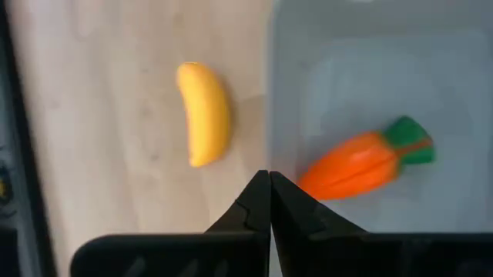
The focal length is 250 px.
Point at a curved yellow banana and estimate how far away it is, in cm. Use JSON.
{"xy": [204, 112], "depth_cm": 20.1}
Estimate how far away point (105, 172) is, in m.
0.28
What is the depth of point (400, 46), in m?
0.17
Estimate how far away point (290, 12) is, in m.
0.20
